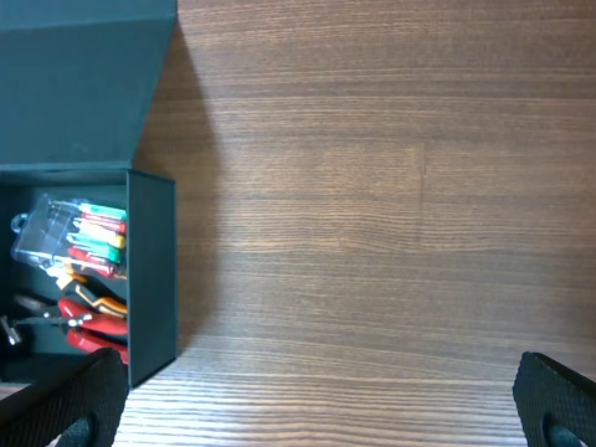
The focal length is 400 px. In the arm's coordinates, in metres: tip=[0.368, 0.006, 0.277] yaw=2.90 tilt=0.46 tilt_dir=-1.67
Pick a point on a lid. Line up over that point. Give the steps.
Lid: pixel (47, 111)
Going straight down, the gripper lands at: (343, 266)
Error right in the image ≈ -0.265 m
Error up in the image ≈ 0.138 m
Image right, in the arm's axes = (cos(yaw), sin(yaw)) = (cos(2.90), sin(2.90)) = (-0.971, 0.239)
Image up, in the arm's axes = (-sin(yaw), cos(yaw)) = (-0.239, -0.971)
Move = error right × image right + error up × image up = -0.265 × (-0.971, 0.239) + 0.138 × (-0.239, -0.971) = (0.224, -0.197) m
Goal = tip + move = (0.368, 0.006) + (0.224, -0.197) = (0.592, -0.191) m
Length of the move = √(0.224² + (-0.197)²) = 0.298 m
Already lined up (within 0.02 m)? 0.298 ≥ 0.02, so no
